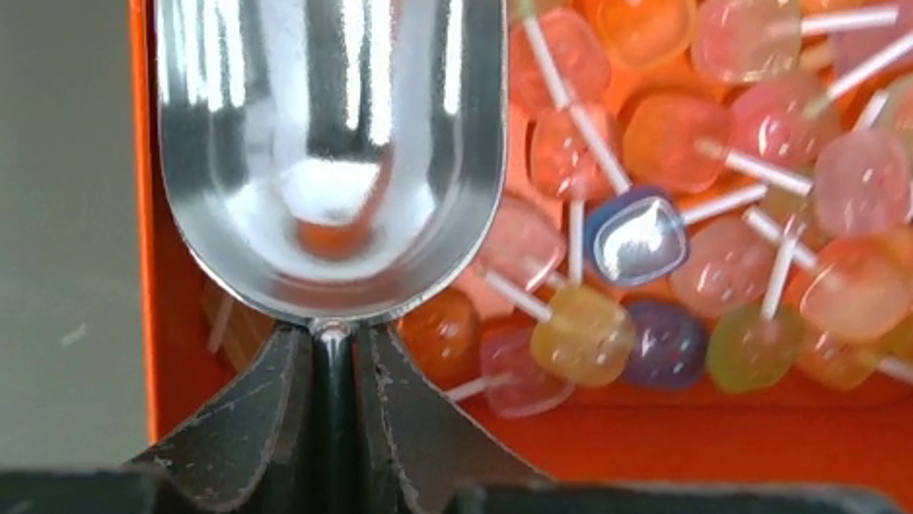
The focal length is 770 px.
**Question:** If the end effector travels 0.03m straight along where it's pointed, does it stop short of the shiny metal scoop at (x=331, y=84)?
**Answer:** No

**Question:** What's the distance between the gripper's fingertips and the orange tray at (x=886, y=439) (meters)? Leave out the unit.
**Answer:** 0.139

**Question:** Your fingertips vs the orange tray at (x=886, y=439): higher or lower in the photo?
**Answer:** Higher

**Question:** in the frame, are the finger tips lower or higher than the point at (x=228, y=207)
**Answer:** Lower

